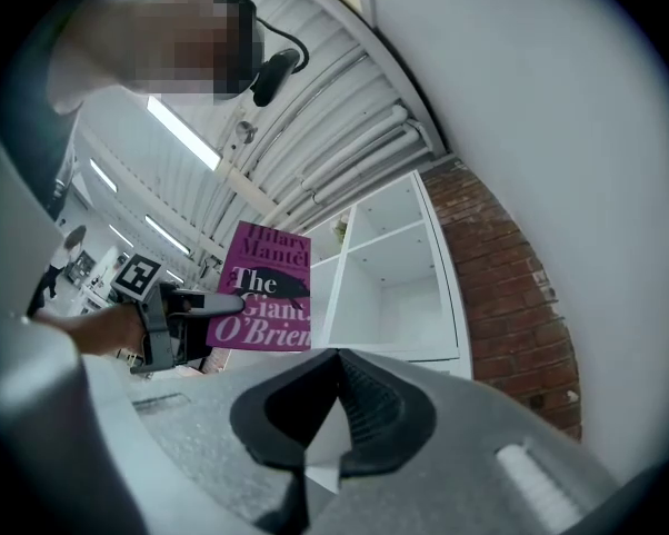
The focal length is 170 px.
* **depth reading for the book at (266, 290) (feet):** 1
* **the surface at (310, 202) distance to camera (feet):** 5
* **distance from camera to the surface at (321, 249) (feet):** 3
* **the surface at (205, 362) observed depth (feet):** 8
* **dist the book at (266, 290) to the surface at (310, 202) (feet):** 5
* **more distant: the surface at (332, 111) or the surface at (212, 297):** surface at (332, 111)
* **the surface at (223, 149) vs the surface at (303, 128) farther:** surface at (223, 149)
